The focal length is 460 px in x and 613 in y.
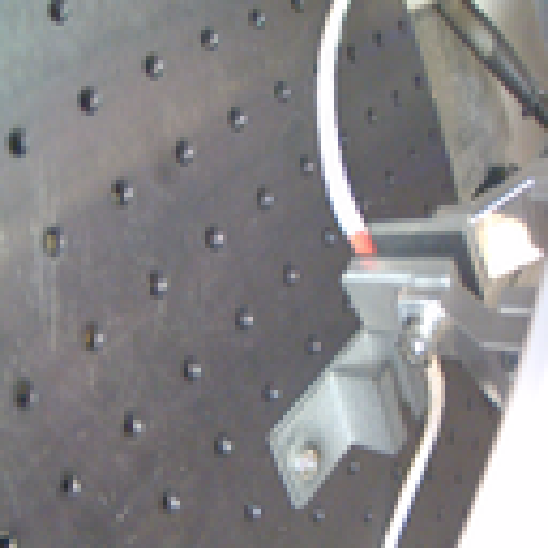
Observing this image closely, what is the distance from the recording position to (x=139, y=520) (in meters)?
0.138

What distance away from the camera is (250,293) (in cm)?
16.6

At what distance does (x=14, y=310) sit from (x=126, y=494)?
56 mm

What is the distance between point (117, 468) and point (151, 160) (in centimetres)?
7.5

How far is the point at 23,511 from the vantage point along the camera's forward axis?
11.6 cm

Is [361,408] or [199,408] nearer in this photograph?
[199,408]

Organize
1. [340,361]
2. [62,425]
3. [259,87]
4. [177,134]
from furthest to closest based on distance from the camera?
[340,361]
[259,87]
[177,134]
[62,425]

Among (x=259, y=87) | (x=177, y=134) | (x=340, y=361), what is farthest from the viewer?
(x=340, y=361)

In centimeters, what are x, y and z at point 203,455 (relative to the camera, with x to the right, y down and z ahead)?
(-2.4, 4.6, 15.3)

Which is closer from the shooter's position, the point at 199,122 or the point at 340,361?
the point at 199,122

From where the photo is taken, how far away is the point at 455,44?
1.693 ft

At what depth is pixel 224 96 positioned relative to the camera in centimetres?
16.1

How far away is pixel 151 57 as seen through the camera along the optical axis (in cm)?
14.5

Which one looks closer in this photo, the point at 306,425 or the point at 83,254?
the point at 83,254

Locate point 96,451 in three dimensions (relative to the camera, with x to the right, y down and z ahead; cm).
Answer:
(-5.4, 4.0, 13.0)

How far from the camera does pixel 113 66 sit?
13.5 cm

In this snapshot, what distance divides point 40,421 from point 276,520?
0.312 ft

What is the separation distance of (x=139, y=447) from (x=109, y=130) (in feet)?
0.250

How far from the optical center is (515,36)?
69.2 cm

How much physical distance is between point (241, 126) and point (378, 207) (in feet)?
0.256

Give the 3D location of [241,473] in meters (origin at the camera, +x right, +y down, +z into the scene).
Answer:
(-0.011, 0.054, 0.162)

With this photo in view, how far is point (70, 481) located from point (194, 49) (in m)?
0.117

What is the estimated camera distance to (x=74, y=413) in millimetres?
127
